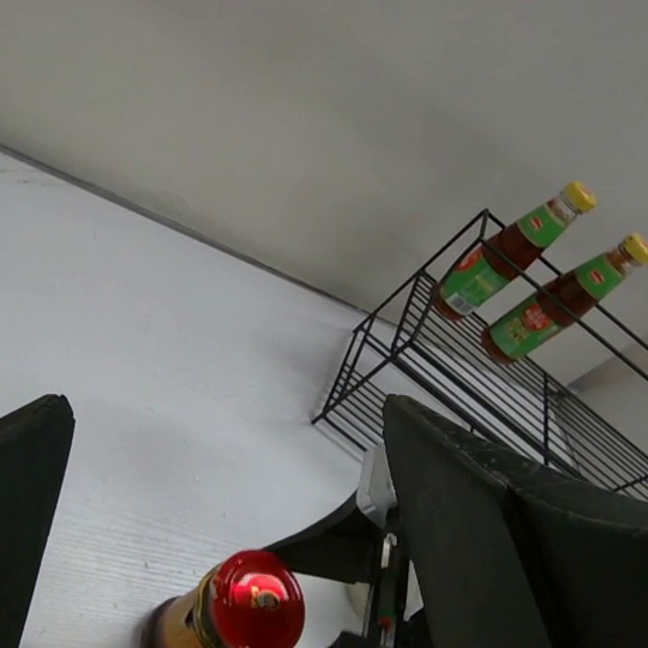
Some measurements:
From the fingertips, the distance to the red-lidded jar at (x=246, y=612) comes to 9in.
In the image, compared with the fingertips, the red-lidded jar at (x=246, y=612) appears lower.
